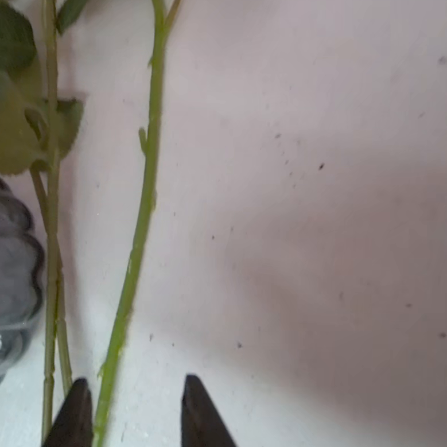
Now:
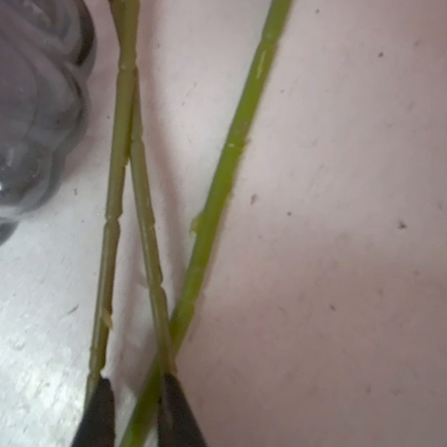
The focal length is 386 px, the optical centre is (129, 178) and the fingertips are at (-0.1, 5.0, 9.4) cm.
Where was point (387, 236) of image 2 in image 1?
[232, 352]
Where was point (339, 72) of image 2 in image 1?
[191, 250]
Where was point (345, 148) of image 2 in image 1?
[200, 298]
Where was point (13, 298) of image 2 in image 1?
[7, 423]
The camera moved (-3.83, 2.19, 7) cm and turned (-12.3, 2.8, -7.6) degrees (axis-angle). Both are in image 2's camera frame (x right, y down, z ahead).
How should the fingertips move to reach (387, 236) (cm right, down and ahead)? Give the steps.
Same point in image 1: (232, 352)
Lens distortion: small
With the camera's turn undone = (232, 352) rotated by (12.3, -2.8, 7.6) degrees = (189, 268)
Disparity in x = 189 - 387 = -198 px
Pixels from centre = 189 - 129 = 60 px
Depth = (focal length * move right - pixels from centre * move ahead) / disparity = (386 * (-3.83) - 60 * 7) / (-198) = (-1478.38 - 420) / (-198) = -1898.38 / (-198) = 9.6 cm
Right of the camera ≈ 6.5 cm
Down from the camera ≈ 1.3 cm
From the fingertips = (right, down, depth) - fingertips = (6.5, 1.3, 9.6) - (-0.1, 5.0, 9.4) = (6.6, -3.7, 0.2) cm
Between the fingers? no
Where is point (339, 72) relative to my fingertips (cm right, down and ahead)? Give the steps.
Same point in image 1: (191, 250)
Lens distortion: small
With the camera's turn undone = (191, 250) rotated by (12.3, -2.8, 7.6) degrees = (166, 172)
Disparity in x = 166 - 339 = -173 px
Pixels from centre = 166 - 129 = 37 px
Depth = (focal length * move right - pixels from centre * move ahead) / disparity = (386 * (-3.83) - 37 * 7) / (-173) = (-1478.38 - 259) / (-173) = -1737.38 / (-173) = 10.0 cm
Right of the camera ≈ 5.4 cm
Down from the camera ≈ -2.6 cm
From the fingertips = (right, down, depth) - fingertips = (5.4, -2.6, 10.0) - (-0.1, 5.0, 9.4) = (5.5, -7.6, 0.6) cm
Between the fingers? no
